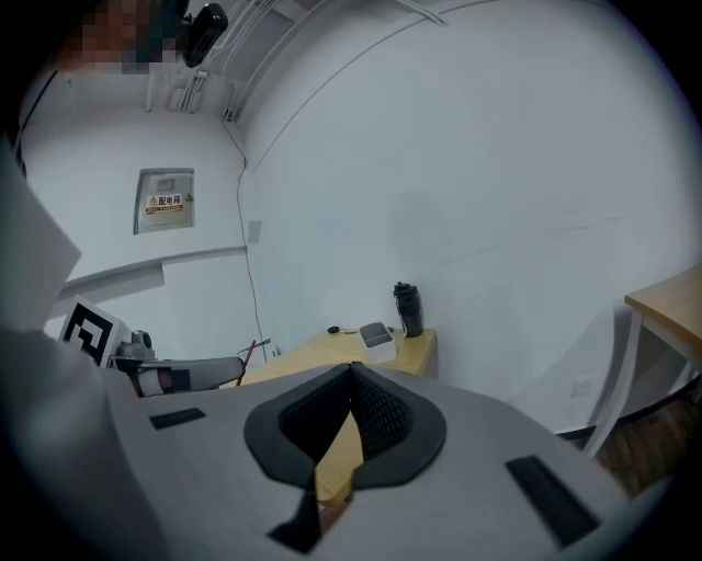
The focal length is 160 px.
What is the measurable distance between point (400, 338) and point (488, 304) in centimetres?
33.8

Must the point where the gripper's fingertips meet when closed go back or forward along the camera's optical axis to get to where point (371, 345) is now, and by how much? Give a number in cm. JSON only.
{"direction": "forward", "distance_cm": 37.6}

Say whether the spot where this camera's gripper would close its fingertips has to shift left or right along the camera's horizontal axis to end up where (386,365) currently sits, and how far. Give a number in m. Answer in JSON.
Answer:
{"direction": "right", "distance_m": 0.109}

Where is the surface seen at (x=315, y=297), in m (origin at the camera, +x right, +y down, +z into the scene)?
(-0.214, 0.092, 0.964)

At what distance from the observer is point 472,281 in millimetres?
495

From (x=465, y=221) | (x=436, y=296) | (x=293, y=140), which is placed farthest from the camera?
(x=293, y=140)

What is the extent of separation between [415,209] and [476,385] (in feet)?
2.439

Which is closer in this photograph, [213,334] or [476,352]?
[476,352]

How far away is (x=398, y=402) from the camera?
62 mm

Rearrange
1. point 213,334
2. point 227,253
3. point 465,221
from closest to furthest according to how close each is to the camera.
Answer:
point 465,221
point 213,334
point 227,253

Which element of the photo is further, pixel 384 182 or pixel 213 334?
pixel 213 334

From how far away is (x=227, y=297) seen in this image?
3.545 feet

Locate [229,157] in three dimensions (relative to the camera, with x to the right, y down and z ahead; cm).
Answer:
(-115.7, -118.7, 114.6)

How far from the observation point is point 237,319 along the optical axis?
111.0 centimetres

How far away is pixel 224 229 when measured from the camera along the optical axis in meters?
1.106

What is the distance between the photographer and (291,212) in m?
0.962

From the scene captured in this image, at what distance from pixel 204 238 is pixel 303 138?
3.274 ft

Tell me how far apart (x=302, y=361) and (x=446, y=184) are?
0.847 metres

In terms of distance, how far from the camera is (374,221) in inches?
26.26

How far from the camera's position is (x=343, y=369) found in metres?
0.097

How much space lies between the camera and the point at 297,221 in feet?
3.079

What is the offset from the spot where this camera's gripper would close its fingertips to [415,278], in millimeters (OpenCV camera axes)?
(250, -65, 507)

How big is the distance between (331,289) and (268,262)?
2.192 feet

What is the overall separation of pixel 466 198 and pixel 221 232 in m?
1.548

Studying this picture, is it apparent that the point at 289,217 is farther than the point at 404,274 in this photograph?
Yes

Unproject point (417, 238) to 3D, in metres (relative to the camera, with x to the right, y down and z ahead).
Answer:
(0.243, -0.162, 0.580)

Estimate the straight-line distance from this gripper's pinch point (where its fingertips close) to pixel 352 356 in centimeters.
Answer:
50.2
